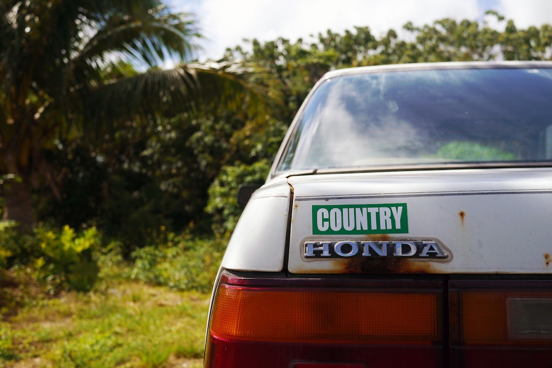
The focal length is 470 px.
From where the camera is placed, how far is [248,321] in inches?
40.9

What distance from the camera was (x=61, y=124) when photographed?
836 cm

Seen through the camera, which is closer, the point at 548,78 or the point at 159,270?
the point at 548,78

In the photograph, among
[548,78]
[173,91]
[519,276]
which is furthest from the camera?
[173,91]

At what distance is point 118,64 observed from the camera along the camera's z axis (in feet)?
28.4

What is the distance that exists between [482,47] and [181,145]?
11.6 meters

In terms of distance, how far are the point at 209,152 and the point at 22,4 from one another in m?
5.97

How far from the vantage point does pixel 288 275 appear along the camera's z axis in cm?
104

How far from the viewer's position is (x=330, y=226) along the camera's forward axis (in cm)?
103

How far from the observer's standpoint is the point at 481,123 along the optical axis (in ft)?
5.46

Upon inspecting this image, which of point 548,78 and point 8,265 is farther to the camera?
point 8,265

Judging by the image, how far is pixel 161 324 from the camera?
14.1 ft

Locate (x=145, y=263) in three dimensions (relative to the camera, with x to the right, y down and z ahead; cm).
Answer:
(-200, 122, 721)

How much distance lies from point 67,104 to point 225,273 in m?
7.32

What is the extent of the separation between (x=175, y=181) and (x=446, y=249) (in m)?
11.7

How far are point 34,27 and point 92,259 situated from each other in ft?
11.6

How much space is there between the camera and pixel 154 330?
4090 millimetres

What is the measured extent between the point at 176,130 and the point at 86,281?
7194 mm

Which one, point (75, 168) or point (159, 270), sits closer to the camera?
point (159, 270)

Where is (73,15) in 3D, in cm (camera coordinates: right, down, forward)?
(-295, -245, 684)

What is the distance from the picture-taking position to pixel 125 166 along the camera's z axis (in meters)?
13.1

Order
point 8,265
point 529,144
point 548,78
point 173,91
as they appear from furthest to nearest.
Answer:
point 173,91 > point 8,265 > point 548,78 > point 529,144

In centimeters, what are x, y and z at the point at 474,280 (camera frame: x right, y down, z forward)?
(41, 20, 97)
